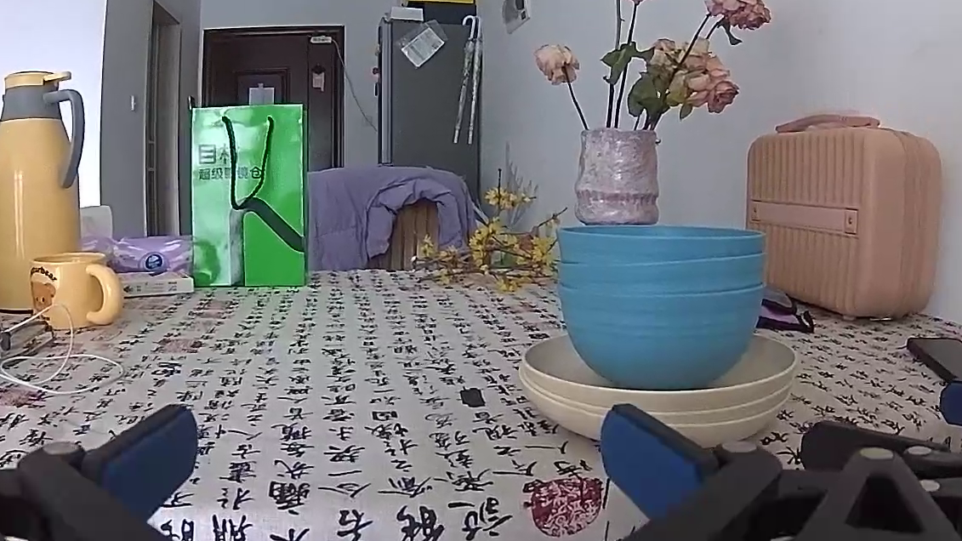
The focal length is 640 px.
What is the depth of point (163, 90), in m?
4.184
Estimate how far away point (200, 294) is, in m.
0.840
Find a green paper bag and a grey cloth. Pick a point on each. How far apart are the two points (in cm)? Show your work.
Green paper bag: pixel (249, 153), depth ~ 89.2 cm
Grey cloth: pixel (354, 203), depth ~ 157.7 cm
Gap in the image plane ~ 10.4 cm
Depth gap = 157.7 - 89.2 = 68.5 cm
Distance = sqrt(gap in the image plane**2 + depth gap**2) = sqrt(10.4**2 + 68.5**2) = 69.3 cm
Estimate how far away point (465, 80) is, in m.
3.390
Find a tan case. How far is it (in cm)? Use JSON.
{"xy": [845, 196], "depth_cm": 61.4}
